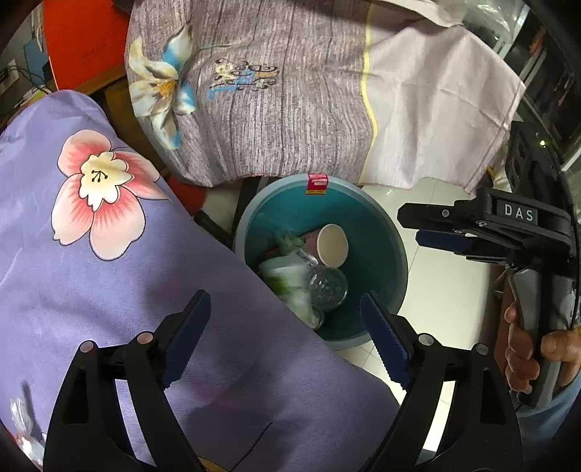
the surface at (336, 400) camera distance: 13cm
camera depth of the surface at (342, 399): 13cm
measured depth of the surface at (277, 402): 12cm
